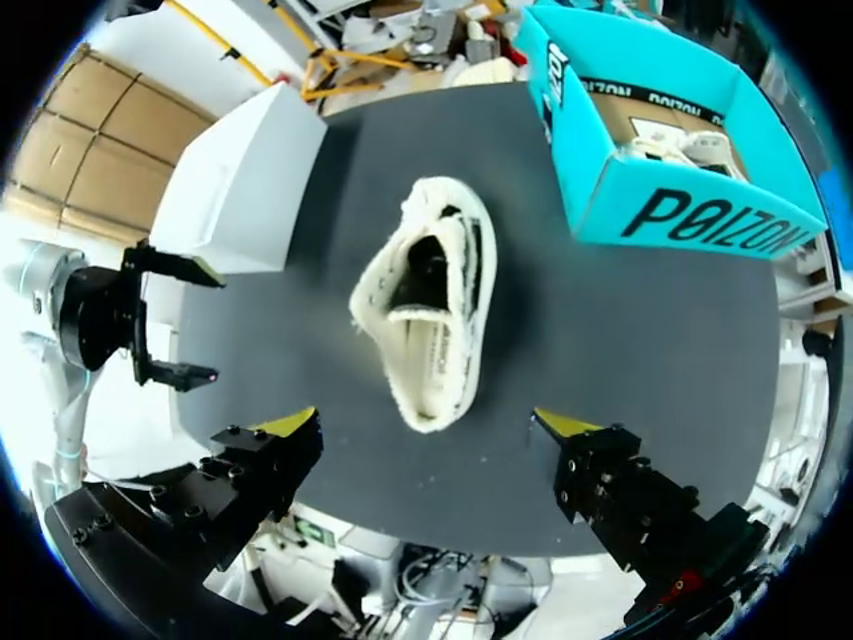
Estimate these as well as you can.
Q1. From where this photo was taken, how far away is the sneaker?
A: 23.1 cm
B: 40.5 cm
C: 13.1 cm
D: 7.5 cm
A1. A: 23.1 cm

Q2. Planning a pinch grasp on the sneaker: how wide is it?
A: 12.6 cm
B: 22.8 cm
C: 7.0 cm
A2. A: 12.6 cm

